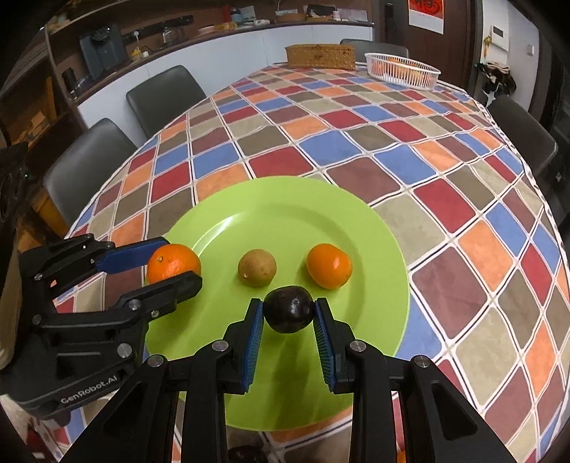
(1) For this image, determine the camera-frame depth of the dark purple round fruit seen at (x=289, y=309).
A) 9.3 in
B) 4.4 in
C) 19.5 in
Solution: B
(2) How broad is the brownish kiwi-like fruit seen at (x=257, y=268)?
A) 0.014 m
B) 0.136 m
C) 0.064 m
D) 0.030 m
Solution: D
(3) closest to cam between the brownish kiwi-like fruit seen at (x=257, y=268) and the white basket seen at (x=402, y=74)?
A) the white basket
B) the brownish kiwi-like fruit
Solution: B
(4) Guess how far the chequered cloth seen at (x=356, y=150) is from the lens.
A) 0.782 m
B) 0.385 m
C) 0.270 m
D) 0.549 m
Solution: C
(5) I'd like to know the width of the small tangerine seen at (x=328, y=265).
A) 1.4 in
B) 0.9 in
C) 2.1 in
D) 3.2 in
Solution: A
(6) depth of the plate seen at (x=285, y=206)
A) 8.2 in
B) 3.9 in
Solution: A
